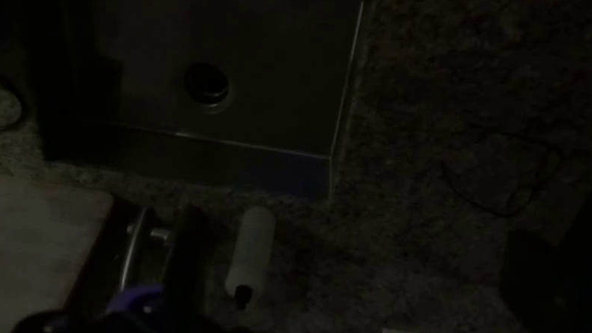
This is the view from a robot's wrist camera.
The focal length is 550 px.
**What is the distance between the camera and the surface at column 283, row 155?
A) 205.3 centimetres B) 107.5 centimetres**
B) 107.5 centimetres

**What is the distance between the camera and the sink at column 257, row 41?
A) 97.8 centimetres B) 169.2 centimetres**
A) 97.8 centimetres

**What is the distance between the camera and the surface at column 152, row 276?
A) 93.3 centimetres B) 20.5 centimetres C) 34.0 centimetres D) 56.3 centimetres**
A) 93.3 centimetres

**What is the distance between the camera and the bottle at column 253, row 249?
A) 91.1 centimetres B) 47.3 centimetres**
A) 91.1 centimetres

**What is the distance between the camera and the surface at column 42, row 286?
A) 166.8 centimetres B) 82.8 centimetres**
B) 82.8 centimetres

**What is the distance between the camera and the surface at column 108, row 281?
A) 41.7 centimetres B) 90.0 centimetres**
B) 90.0 centimetres

